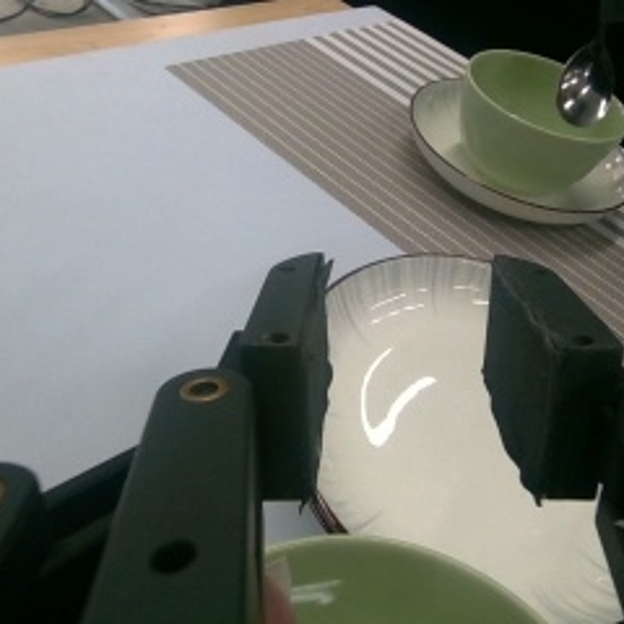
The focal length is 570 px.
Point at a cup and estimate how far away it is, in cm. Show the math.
Position in the image: (534, 152)
Opposite edges: (463, 85), (593, 166)
Span in the image = sqrt((593 - 463)^2 + (166 - 85)^2) = 153 px
Physical span ≈ 10.5 cm
Depth = focal length * physical span / span in the image = 570 * 10.5 / 153 = 39.1 cm
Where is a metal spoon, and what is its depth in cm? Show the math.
Position in the image: (583, 94)
Opposite edges: (565, 66), (612, 81)
Span in the image = sqrt((612 - 565)^2 + (81 - 66)^2) = 49 px
Physical span ≈ 3.1 cm
Depth = focal length * physical span / span in the image = 570 * 3.1 / 49 = 36.1 cm
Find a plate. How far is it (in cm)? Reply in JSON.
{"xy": [599, 193], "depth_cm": 42.1}
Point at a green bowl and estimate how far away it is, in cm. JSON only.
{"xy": [365, 578], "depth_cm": 14.1}
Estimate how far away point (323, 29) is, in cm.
55.9
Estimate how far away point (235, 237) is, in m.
0.329
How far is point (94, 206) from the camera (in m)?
0.320
